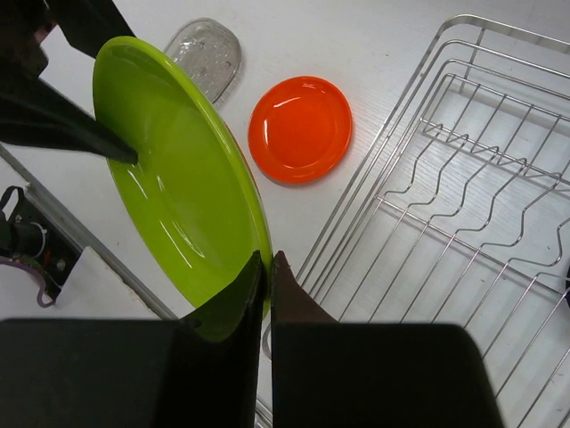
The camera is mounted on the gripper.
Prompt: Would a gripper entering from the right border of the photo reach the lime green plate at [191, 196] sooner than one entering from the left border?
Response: no

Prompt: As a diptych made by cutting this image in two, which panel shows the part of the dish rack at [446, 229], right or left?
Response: right

